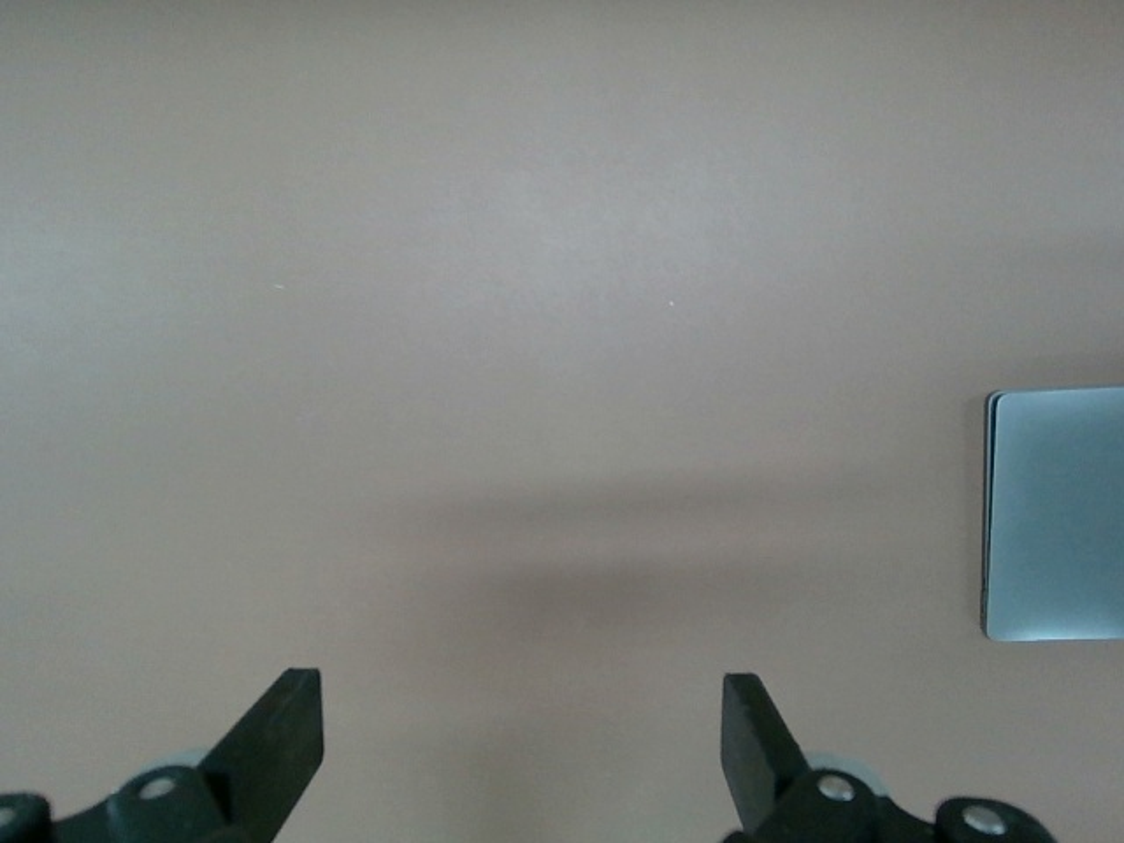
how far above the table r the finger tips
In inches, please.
approximately 15.9 inches

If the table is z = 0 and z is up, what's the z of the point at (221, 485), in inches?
approximately 0.0 inches

